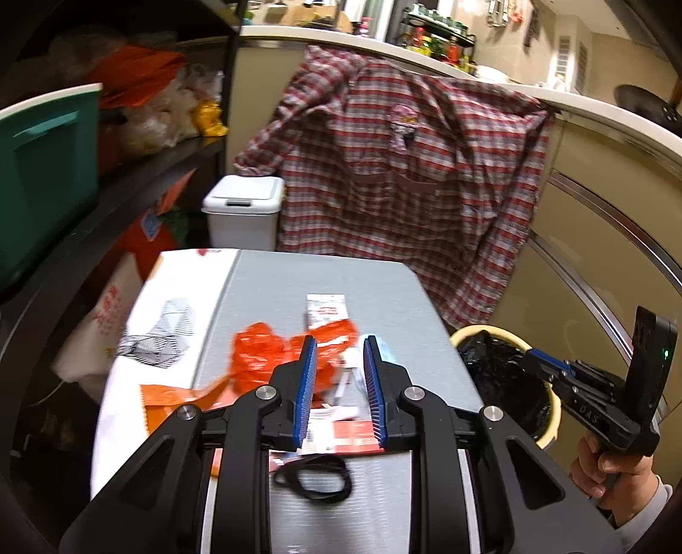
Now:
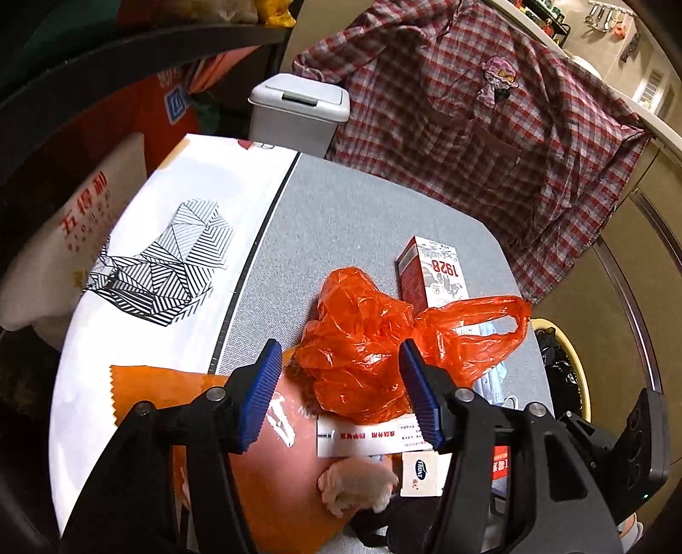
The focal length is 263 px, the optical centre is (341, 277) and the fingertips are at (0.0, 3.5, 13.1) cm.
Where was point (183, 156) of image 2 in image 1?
[162, 269]
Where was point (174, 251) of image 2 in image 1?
[166, 329]
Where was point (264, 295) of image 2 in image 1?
[219, 347]
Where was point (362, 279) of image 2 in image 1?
[262, 329]
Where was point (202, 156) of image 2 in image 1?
[173, 267]
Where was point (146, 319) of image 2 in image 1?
[155, 366]
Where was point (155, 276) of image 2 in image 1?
[158, 344]
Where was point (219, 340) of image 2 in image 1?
[195, 373]
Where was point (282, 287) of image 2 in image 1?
[230, 342]
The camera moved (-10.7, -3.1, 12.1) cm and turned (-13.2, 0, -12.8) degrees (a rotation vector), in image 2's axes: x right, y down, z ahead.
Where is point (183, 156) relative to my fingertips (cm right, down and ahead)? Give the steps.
Same point in image 1: (162, 269)
Lens distortion: too large to triangulate
Depth ≈ 22.2 cm
Right of the camera ≈ -16.8 cm
Down from the camera ≈ -13.0 cm
From the fingertips = (right, down, depth) − fingertips = (-16.8, -13.0, 22.2) − (0.0, 3.5, 13.1) = (-16.8, -16.5, 9.1) cm
Would closing now pinch that exact spot? no
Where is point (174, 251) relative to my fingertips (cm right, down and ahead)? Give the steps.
Same point in image 1: (166, 329)
Lens distortion: too large to triangulate
Depth ≈ 17.3 cm
Right of the camera ≈ -13.0 cm
Down from the camera ≈ -2.0 cm
From the fingertips = (right, down, depth) − fingertips = (-13.0, -2.0, 17.3) − (0.0, 3.5, 13.1) = (-13.0, -5.5, 4.2) cm
Would closing now pinch that exact spot? no
